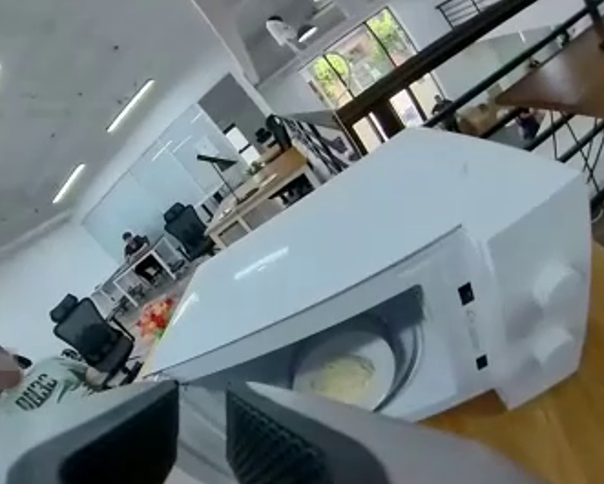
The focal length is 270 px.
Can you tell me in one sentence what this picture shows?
A tilted view from a gripper shows a white appliance with an open front and a round container inside, standing on a wooden surface in an office with desks, chairs and a few people.

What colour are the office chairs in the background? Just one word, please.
Black

Distance from camera to the surface at (385, 380) minus distance to the surface at (190, 420): what is it (millimetres)?
79 mm

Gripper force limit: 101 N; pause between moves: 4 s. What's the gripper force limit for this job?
101 N

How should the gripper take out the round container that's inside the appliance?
Grip it gently by the rim and keep it level so the contents don't spill.

